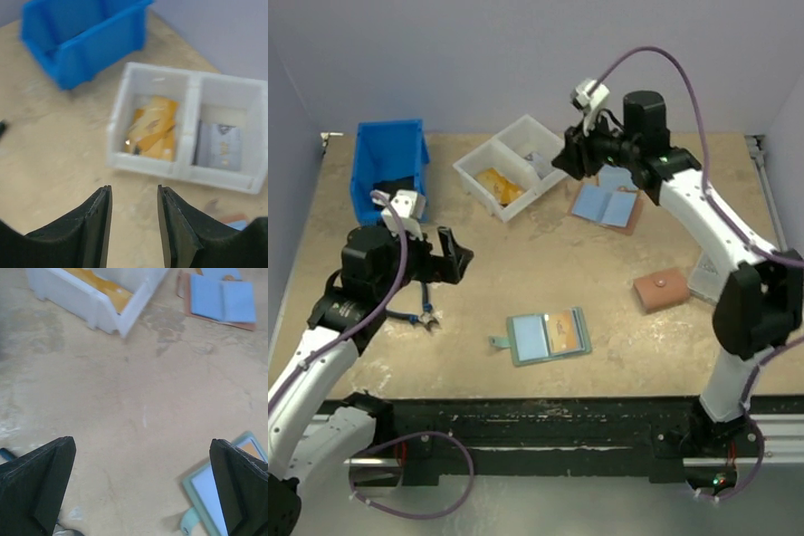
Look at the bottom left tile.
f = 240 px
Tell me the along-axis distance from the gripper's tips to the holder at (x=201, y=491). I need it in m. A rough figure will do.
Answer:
0.05 meters.
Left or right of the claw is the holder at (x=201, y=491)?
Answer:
Right.
